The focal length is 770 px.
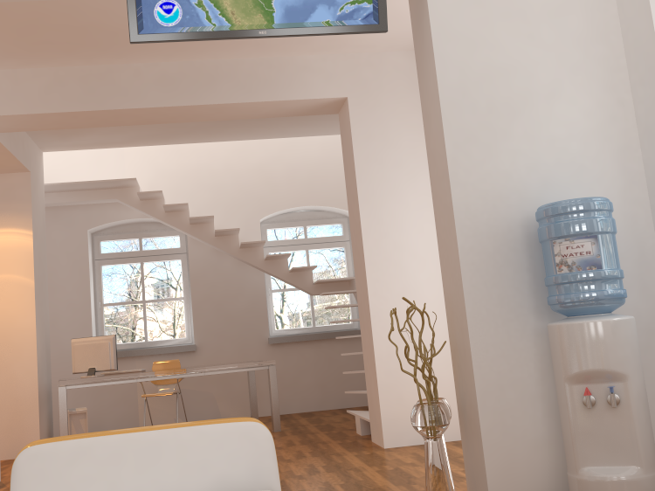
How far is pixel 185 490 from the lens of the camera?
106 inches

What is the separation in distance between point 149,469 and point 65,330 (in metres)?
7.77

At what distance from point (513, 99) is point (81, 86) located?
12.4 ft

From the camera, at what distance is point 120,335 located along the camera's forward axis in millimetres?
12062

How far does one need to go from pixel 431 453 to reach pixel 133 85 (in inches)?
161

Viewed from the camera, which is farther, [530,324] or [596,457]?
[530,324]

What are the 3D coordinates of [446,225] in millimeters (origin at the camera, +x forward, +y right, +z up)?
(4328, 660, 110)

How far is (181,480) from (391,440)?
3955 mm

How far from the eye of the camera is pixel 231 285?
10330 millimetres

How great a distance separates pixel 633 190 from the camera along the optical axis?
4360 millimetres

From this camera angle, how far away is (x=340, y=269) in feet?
41.7

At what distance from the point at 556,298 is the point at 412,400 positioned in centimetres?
284

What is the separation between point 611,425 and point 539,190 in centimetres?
128

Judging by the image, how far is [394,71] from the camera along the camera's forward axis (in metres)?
6.86

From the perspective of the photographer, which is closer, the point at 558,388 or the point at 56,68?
the point at 558,388

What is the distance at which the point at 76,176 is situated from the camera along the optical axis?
402 inches

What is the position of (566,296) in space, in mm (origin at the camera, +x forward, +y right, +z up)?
(3837, 1160, -247)

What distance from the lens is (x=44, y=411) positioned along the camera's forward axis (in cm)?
820

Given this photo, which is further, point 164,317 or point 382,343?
point 164,317

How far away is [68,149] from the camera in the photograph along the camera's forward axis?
29.5 ft

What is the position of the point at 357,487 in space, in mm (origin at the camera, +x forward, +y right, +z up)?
(4854, 184, -1493)

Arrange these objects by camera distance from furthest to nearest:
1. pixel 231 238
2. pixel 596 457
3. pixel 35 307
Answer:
1. pixel 231 238
2. pixel 35 307
3. pixel 596 457

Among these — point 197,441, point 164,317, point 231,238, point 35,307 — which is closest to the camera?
point 197,441
